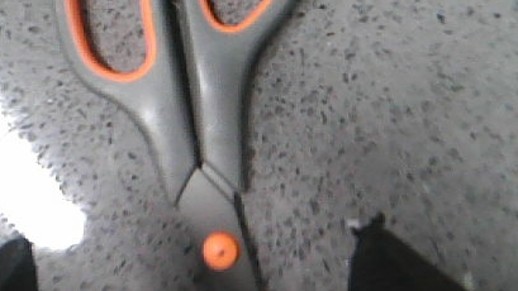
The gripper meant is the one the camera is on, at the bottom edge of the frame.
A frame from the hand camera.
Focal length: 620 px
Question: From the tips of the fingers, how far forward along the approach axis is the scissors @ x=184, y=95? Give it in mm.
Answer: ~73 mm

